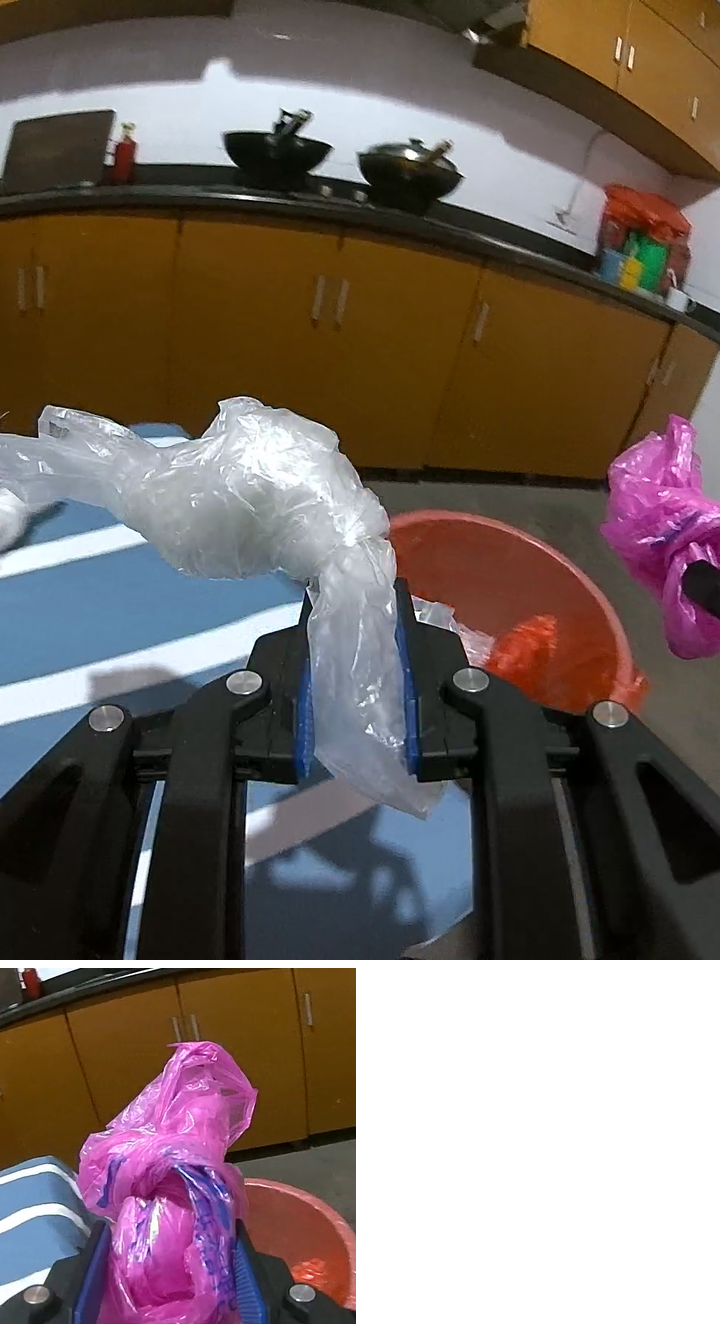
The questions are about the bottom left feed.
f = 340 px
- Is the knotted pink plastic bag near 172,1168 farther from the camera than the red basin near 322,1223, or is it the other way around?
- The red basin is further.
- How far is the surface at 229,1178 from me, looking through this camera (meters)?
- 0.115 m from the camera.
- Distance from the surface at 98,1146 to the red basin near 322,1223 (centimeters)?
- About 28.5 cm apart.
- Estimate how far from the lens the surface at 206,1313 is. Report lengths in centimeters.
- About 9.9 cm from the camera.
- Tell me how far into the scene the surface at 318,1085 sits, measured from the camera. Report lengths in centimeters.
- 111.9 cm or so.
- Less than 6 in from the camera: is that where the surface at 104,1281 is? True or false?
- True
